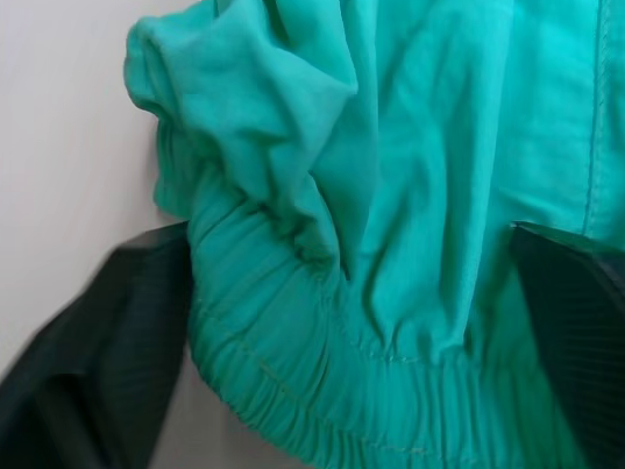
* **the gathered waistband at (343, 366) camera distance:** 90 mm
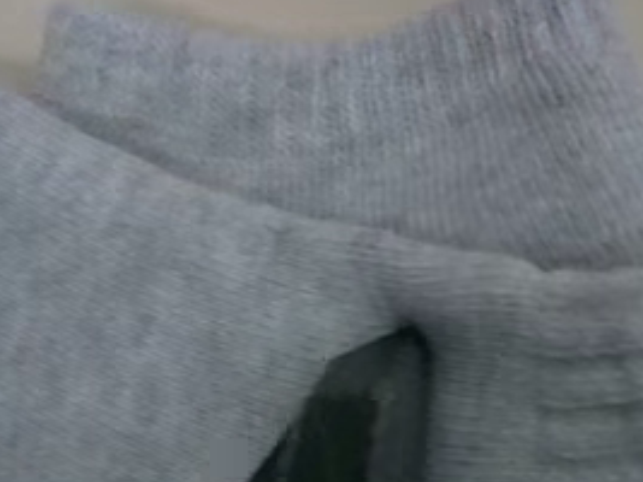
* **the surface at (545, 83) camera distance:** 99 mm
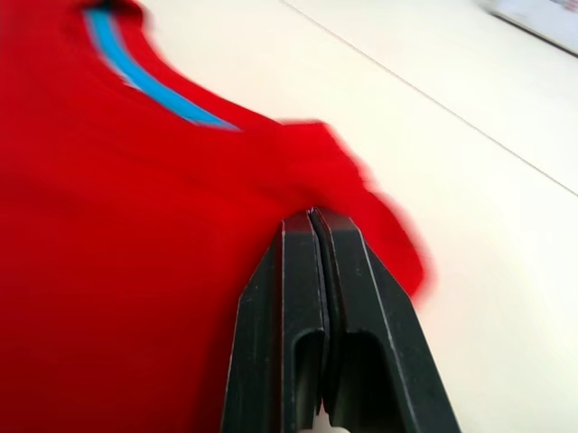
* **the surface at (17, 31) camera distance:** 149 mm
